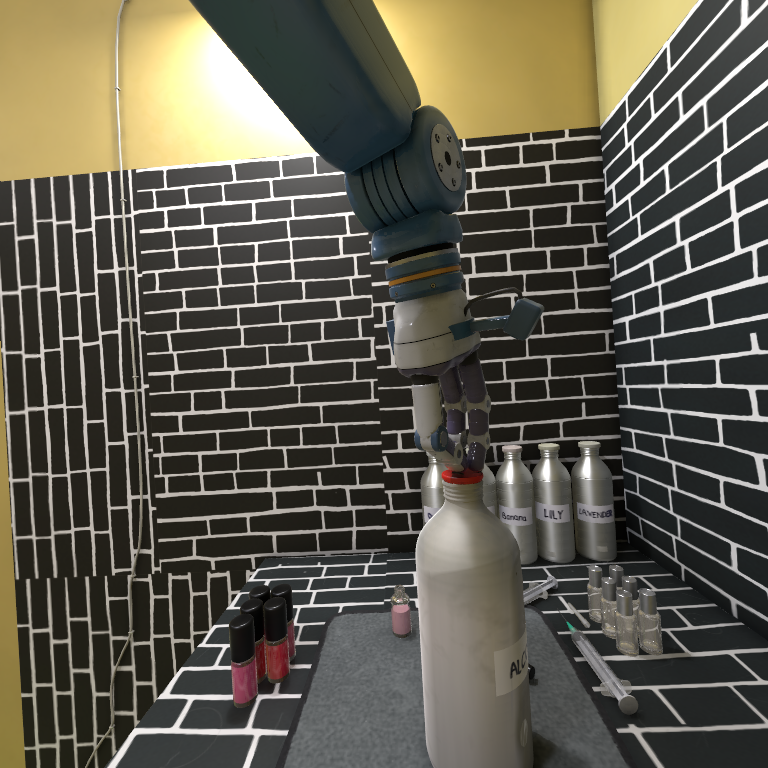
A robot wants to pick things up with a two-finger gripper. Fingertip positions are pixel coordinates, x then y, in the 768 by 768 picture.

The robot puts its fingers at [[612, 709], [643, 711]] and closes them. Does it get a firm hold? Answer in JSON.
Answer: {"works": true}

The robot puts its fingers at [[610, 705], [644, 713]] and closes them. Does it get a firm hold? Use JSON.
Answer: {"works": true}

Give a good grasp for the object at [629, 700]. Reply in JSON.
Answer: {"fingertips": [[600, 711], [654, 708]]}

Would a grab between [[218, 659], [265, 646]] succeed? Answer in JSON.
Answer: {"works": true}

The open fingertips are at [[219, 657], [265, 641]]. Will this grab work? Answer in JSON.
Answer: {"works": true}

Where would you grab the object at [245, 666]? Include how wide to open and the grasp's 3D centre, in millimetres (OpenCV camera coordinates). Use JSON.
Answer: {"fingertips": [[219, 655], [265, 640]], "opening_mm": 47, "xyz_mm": [-156, 292, 393]}

